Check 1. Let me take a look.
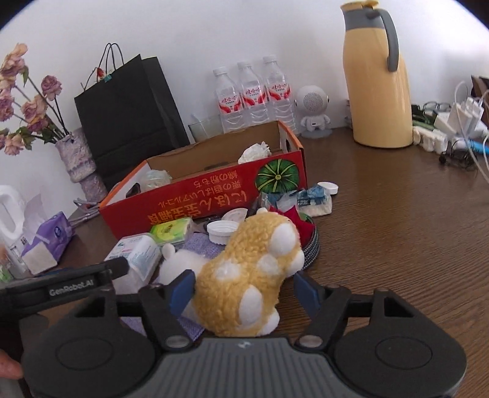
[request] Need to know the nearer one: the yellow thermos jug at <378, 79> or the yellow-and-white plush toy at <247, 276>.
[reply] yellow-and-white plush toy
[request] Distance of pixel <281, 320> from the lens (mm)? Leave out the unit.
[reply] 172
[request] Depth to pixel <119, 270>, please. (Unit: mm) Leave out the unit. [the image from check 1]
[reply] 184
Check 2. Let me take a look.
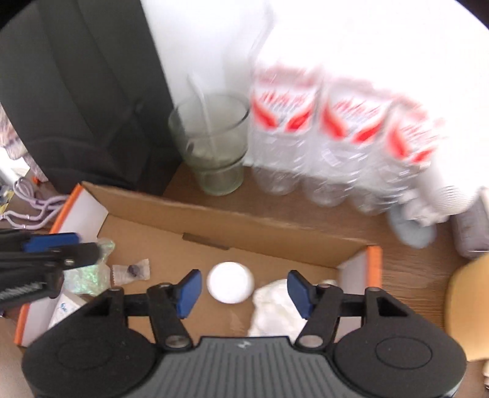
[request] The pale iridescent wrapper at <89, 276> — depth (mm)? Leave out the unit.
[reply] 188
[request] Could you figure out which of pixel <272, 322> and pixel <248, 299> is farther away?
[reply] pixel <248, 299>
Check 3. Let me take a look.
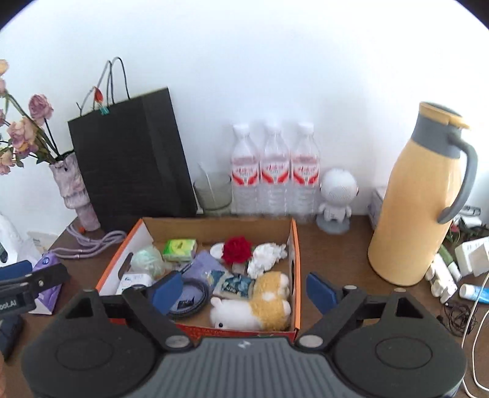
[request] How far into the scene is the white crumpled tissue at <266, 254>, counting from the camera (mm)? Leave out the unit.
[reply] 406
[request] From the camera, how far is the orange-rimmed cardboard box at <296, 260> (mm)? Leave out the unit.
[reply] 339
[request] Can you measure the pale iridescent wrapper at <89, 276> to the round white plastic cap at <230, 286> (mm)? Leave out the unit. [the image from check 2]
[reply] 149
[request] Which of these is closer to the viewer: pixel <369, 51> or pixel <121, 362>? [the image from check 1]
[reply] pixel <121, 362>
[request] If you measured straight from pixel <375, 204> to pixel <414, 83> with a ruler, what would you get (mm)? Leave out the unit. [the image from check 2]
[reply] 156
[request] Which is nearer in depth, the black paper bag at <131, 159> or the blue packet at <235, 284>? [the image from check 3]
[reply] blue packet
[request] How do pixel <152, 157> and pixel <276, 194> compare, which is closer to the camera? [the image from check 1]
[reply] pixel <276, 194>
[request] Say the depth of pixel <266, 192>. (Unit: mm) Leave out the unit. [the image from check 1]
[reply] 296
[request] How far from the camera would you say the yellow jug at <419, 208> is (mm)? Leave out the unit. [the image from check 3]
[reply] 267
